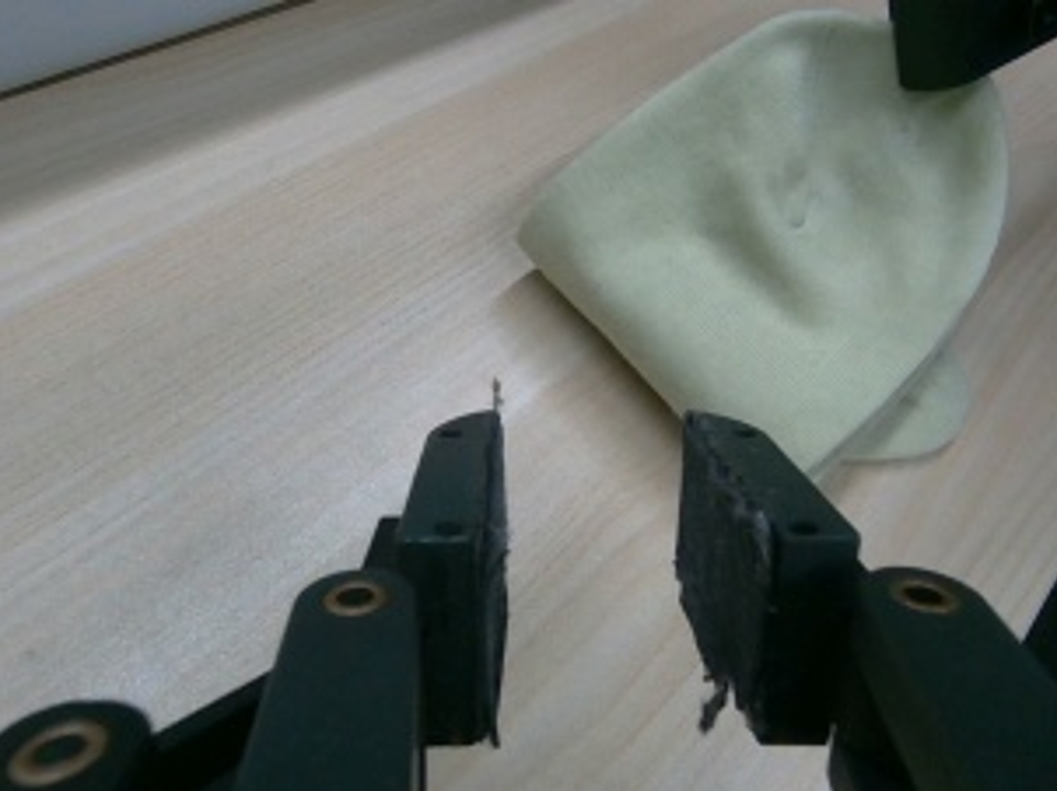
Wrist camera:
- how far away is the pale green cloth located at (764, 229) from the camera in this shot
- 0.159 meters
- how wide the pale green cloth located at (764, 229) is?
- 0.092 meters
